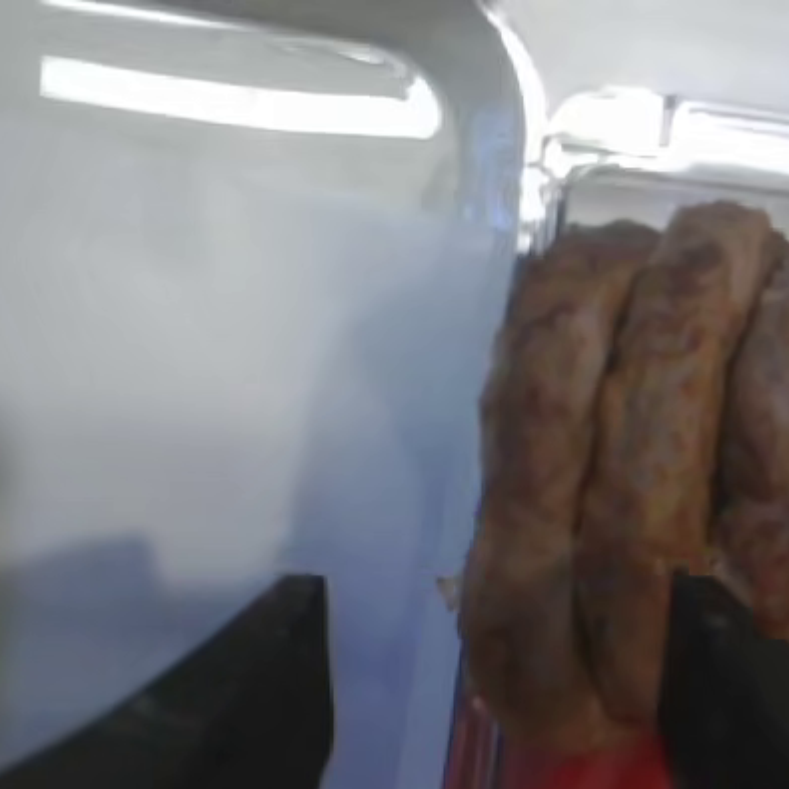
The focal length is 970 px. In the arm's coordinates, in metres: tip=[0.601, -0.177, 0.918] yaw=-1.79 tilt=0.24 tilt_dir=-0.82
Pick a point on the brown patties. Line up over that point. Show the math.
Brown patties: at (740, 460)
Where the gripper would land: (482, 660)
Offset right in the picture ≈ 0.039 m
Offset up in the picture ≈ 0.027 m
Picture right, in the arm's axes = (cos(yaw), sin(yaw)) = (cos(-1.79), sin(-1.79)) = (-0.217, -0.976)
Picture up, in the arm's axes = (-sin(yaw), cos(yaw)) = (0.976, -0.217)
Move = offset right × picture right + offset up × picture up = 0.039 × (-0.217, -0.976) + 0.027 × (0.976, -0.217) = (0.018, -0.044) m
Target = tip + move = (0.601, -0.177) + (0.018, -0.044) = (0.619, -0.221) m
Distance to move = √(0.018² + (-0.044)²) = 0.048 m
Already lined up (within 0.02 m)? 0.048 ≥ 0.02, so no
